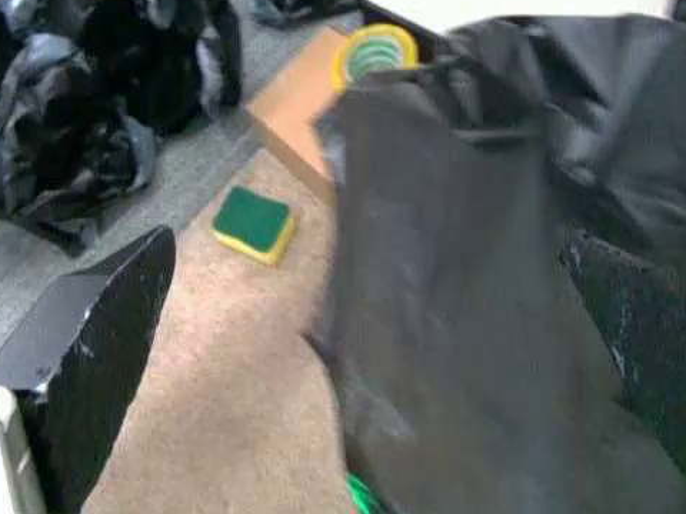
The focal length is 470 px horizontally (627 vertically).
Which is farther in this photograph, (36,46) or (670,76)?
(36,46)

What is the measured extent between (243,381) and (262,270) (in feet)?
0.408

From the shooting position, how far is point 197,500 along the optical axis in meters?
0.494

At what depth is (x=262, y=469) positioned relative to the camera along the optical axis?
50.2 centimetres

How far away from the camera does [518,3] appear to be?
0.588m

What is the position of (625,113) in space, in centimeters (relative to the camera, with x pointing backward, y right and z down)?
(-29.6, 17.7, -6.8)

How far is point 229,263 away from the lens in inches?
25.40

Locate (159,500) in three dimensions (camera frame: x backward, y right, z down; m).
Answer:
(-0.499, -0.200, 0.199)

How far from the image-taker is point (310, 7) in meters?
0.874

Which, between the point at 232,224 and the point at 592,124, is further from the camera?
the point at 232,224

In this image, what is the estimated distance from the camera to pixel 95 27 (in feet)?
2.259

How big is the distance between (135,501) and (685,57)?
1.871 ft

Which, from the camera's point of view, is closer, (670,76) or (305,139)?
(670,76)

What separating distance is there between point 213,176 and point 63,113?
0.231 meters

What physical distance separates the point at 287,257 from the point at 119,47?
1.312ft

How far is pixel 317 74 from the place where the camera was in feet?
2.370

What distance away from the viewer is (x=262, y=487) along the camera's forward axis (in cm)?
49.2

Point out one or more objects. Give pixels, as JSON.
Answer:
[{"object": "garbage bag", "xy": [466, 316]}]
